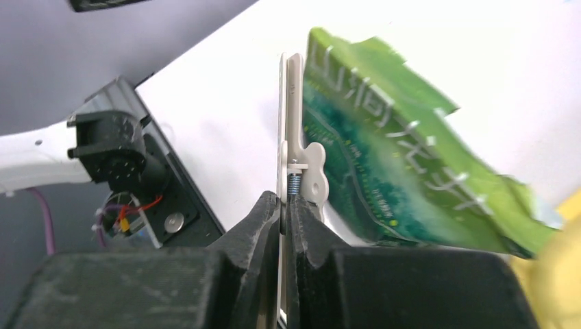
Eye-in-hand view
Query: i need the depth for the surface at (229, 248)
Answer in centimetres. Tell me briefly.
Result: Seen from the camera, the surface at (229, 248) lies at a depth of 7.9 cm.
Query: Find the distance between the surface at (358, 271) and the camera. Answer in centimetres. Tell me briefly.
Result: The camera sees the surface at (358, 271) at a depth of 3.4 cm.
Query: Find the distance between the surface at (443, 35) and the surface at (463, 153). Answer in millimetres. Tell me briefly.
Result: The distance of the surface at (443, 35) from the surface at (463, 153) is about 360 mm.
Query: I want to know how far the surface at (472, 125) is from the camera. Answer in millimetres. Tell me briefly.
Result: The surface at (472, 125) has a depth from the camera of 397 mm.
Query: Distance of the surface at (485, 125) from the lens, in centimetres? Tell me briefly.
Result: In this image, the depth of the surface at (485, 125) is roughly 39.2 cm.
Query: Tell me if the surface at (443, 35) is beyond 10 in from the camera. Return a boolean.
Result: True
